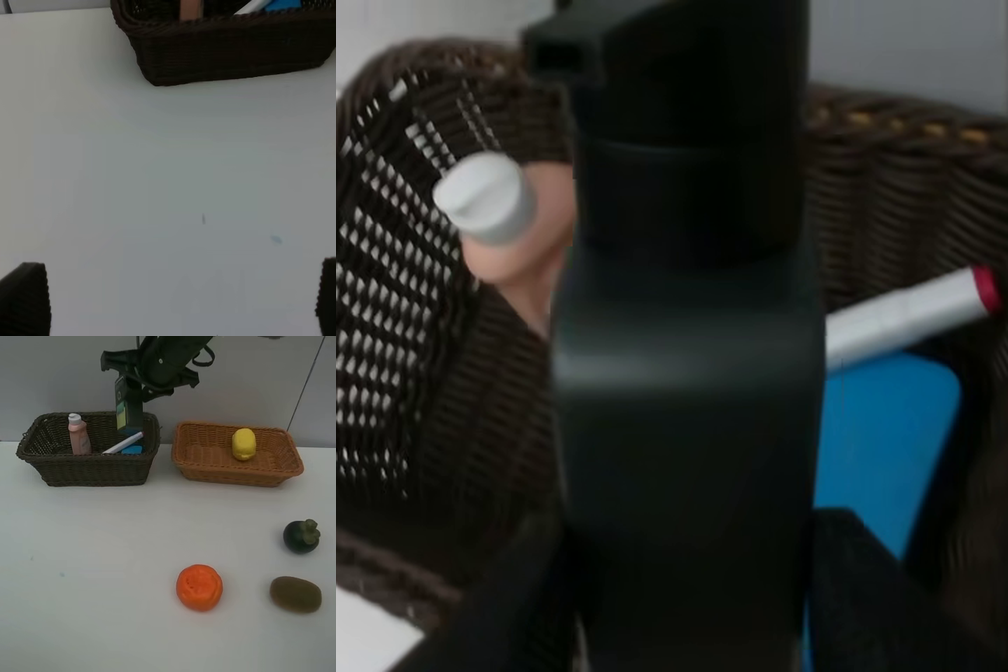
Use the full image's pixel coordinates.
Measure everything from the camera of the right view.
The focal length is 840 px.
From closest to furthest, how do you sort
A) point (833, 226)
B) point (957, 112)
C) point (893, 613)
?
1. point (893, 613)
2. point (957, 112)
3. point (833, 226)

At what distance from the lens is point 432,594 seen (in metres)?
0.285

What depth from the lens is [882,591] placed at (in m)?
0.092

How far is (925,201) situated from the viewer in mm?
322

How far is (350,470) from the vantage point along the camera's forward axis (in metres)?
0.406

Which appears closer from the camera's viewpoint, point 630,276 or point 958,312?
point 630,276

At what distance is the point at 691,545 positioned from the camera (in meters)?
0.102

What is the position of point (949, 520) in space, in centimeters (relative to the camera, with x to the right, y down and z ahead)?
(10.6, 7.0, 32.4)

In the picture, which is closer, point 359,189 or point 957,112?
point 957,112

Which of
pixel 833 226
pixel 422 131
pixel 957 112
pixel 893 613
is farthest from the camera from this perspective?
pixel 422 131

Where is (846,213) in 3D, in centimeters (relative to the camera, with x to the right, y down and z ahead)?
(7.1, -5.0, 34.5)

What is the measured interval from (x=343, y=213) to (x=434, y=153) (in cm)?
5.9

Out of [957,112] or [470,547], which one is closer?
[957,112]

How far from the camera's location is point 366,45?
0.468m

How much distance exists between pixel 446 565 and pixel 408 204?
0.653 ft

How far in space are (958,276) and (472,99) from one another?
232 mm

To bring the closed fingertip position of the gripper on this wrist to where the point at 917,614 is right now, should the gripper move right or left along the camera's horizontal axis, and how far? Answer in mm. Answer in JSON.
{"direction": "right", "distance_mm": 22}

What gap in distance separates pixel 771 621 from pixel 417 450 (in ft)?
1.165

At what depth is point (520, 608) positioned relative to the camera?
0.090 m

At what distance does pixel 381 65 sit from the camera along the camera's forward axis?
0.386 metres

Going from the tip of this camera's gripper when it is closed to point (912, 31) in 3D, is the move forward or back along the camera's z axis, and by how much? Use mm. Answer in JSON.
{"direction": "forward", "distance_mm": 166}

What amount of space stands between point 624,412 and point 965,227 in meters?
0.265

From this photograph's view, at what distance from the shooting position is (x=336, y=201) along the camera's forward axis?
39.7 cm

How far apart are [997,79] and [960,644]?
0.827 ft

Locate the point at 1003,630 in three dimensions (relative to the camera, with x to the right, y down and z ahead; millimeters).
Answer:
(96, 86, 249)

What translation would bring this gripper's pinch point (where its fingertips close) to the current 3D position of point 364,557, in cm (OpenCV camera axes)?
(-11.1, 4.7, 17.9)

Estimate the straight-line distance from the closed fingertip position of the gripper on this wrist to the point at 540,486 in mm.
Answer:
288
